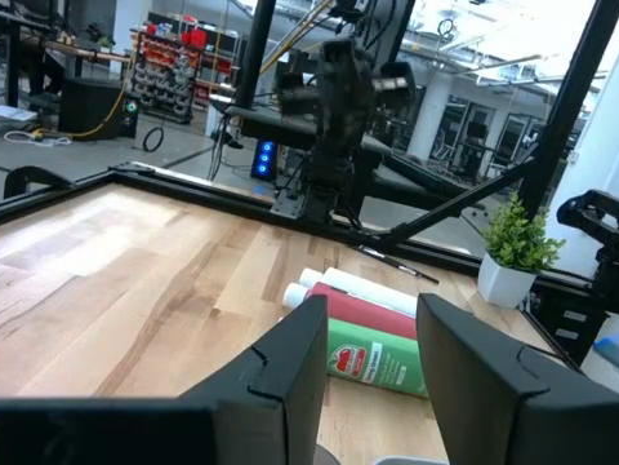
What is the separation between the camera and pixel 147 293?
1.474 ft

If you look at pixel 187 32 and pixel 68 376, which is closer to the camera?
pixel 68 376

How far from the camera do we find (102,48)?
4672 millimetres

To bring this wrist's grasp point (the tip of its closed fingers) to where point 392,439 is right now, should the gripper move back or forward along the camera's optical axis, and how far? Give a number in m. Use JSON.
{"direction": "forward", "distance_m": 0.221}

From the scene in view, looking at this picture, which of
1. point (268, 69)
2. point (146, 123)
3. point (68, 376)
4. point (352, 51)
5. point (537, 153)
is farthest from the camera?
point (146, 123)

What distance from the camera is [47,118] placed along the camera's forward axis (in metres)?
4.224

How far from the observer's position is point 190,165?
429.6 centimetres

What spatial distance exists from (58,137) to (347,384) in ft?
14.962

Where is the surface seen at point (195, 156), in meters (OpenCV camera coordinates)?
(-1.236, -0.822, 4.652)

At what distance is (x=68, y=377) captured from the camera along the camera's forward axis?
0.317 m

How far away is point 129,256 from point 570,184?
3.771 m

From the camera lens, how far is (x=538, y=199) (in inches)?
26.63

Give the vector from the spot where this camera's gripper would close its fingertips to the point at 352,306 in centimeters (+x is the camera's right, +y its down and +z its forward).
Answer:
(2.4, 5.0, 28.5)

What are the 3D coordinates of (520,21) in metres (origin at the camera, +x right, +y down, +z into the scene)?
(2.210, -2.211, 4.221)

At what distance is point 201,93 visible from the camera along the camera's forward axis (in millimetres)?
5336

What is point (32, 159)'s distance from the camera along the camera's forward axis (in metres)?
3.551

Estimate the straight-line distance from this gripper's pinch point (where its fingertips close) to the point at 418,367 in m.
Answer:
0.289

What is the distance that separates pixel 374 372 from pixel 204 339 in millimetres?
162

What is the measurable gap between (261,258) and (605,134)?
3683 mm

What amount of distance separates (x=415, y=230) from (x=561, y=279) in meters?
0.322

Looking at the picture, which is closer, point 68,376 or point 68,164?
point 68,376

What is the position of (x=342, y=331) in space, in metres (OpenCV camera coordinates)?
(0.030, 0.089, 0.375)

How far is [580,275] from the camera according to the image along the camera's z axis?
825 millimetres

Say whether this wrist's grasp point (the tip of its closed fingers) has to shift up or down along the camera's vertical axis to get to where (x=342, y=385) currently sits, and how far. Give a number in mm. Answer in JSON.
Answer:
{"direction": "down", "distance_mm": 120}

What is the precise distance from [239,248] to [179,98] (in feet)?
16.553

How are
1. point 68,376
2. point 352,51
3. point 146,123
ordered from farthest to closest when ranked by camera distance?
point 146,123
point 352,51
point 68,376
